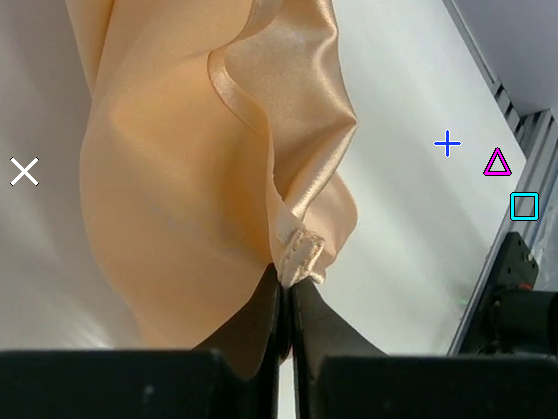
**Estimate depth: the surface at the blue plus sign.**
44.7 cm

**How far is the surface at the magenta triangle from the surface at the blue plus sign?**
10.0 cm

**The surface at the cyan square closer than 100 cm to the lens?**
yes

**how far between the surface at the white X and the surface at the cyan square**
52.3 cm

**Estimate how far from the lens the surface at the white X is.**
22.3 cm

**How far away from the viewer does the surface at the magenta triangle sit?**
50.3 cm

